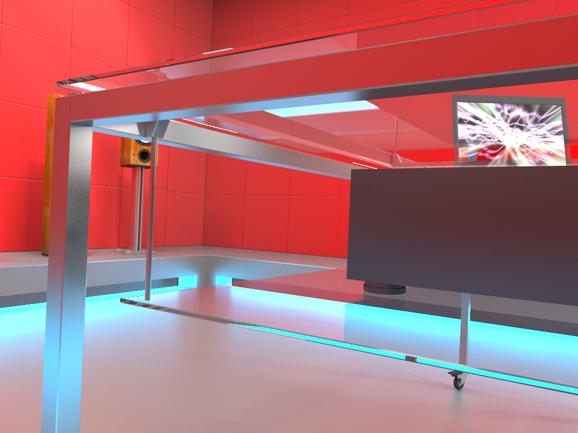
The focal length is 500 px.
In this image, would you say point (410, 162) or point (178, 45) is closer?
point (410, 162)

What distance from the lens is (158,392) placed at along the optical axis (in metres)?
1.58

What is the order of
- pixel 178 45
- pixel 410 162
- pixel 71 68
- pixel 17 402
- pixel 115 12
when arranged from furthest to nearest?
pixel 178 45 > pixel 115 12 > pixel 71 68 > pixel 17 402 > pixel 410 162

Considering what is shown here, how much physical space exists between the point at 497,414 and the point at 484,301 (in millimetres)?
1113

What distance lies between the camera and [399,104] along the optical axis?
48 centimetres

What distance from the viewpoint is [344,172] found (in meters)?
0.91

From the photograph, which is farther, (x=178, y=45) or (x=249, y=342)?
(x=178, y=45)

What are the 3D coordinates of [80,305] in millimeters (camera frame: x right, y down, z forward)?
(-195, 84, 469)

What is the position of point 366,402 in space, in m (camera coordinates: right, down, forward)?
(0.24, 0.58, 1.57)

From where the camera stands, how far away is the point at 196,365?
1878 mm

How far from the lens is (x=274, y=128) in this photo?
64 centimetres

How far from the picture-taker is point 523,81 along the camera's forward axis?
26cm

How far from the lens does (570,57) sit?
236mm

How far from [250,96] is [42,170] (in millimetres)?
3635

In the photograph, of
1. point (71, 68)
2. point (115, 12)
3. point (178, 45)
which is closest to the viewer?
point (71, 68)

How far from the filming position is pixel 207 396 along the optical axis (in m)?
1.56

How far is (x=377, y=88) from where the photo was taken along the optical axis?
29 centimetres

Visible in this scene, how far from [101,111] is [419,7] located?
12.7ft

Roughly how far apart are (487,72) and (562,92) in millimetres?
199

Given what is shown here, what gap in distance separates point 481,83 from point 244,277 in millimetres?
3432

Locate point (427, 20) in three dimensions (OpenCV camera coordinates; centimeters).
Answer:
(8, -11, 28)

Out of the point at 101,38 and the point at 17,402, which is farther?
the point at 101,38

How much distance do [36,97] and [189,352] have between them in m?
2.41
